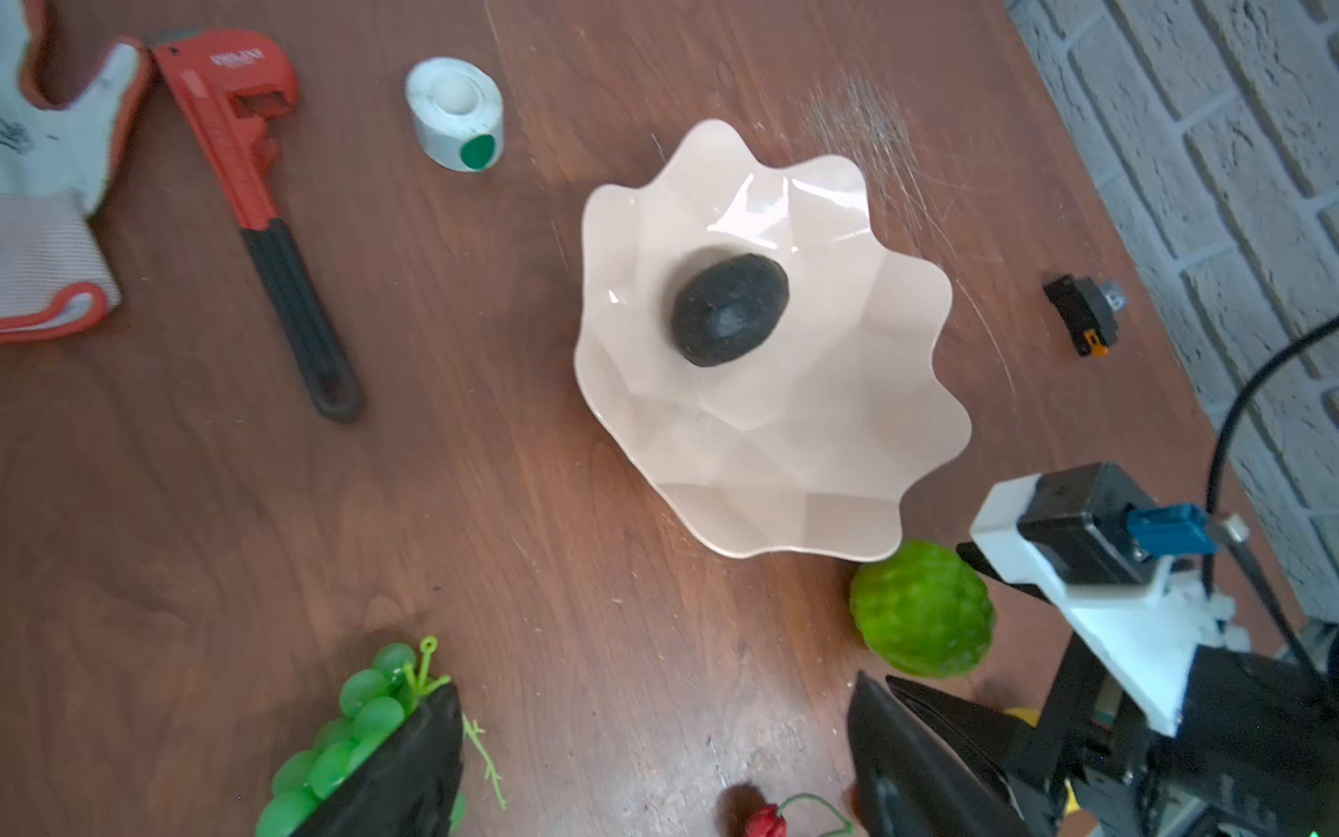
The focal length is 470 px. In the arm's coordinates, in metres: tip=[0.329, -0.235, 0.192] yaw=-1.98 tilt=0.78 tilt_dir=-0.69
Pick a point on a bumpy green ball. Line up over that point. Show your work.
Bumpy green ball: at (922, 608)
Spot straight below the gripper: (567, 622)
Gap right in the image ≈ 0.192 m
Gap up in the image ≈ 0.006 m
Image right, in the arm's axes = (cos(yaw), sin(yaw)) = (cos(-1.98), sin(-1.98)) = (-0.398, -0.917)
Image up, in the arm's axes = (-sin(yaw), cos(yaw)) = (0.917, -0.398)
Move = gap right · image right + gap up · image up = 0.192 · (-0.398, -0.917) + 0.006 · (0.917, -0.398) = (-0.071, -0.178) m
Target = tip + move = (0.329, -0.235) + (-0.071, -0.178) = (0.258, -0.413) m
Length of the move = √((-0.071)² + (-0.178)²) = 0.192 m
Already lined up (within 0.02 m)? 0.192 ≥ 0.02, so no
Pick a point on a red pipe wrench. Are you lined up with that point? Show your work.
Red pipe wrench: at (252, 197)
Spot straight below the gripper: (567, 622)
Gap right in the image ≈ -0.182 m
Gap up in the image ≈ 0.212 m
Image right, in the arm's axes = (cos(yaw), sin(yaw)) = (cos(-1.98), sin(-1.98)) = (-0.398, -0.917)
Image up, in the arm's axes = (-sin(yaw), cos(yaw)) = (0.917, -0.398)
Move = gap right · image right + gap up · image up = -0.182 · (-0.398, -0.917) + 0.212 · (0.917, -0.398) = (0.267, 0.083) m
Target = tip + move = (0.329, -0.235) + (0.267, 0.083) = (0.596, -0.152) m
Length of the move = √(0.267² + 0.083²) = 0.280 m
Lined up (within 0.02 m)? 0.280 ≥ 0.02, so no
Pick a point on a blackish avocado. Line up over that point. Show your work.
Blackish avocado: at (727, 308)
Spot straight below the gripper: (567, 622)
Gap right in the image ≈ 0.081 m
Gap up in the image ≈ 0.167 m
Image right, in the arm's axes = (cos(yaw), sin(yaw)) = (cos(-1.98), sin(-1.98)) = (-0.398, -0.917)
Image up, in the arm's axes = (-sin(yaw), cos(yaw)) = (0.917, -0.398)
Move = gap right · image right + gap up · image up = 0.081 · (-0.398, -0.917) + 0.167 · (0.917, -0.398) = (0.121, -0.141) m
Target = tip + move = (0.329, -0.235) + (0.121, -0.141) = (0.450, -0.376) m
Length of the move = √(0.121² + (-0.141)²) = 0.186 m
Already lined up (within 0.02 m)? 0.186 ≥ 0.02, so no
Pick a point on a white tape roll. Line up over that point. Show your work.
White tape roll: at (458, 113)
Spot straight below the gripper: (567, 622)
Gap right in the image ≈ -0.085 m
Gap up in the image ≈ 0.289 m
Image right, in the arm's axes = (cos(yaw), sin(yaw)) = (cos(-1.98), sin(-1.98)) = (-0.398, -0.917)
Image up, in the arm's axes = (-sin(yaw), cos(yaw)) = (0.917, -0.398)
Move = gap right · image right + gap up · image up = -0.085 · (-0.398, -0.917) + 0.289 · (0.917, -0.398) = (0.299, -0.037) m
Target = tip + move = (0.329, -0.235) + (0.299, -0.037) = (0.628, -0.272) m
Length of the move = √(0.299² + (-0.037)²) = 0.301 m
Already lined up (within 0.02 m)? 0.301 ≥ 0.02, so no
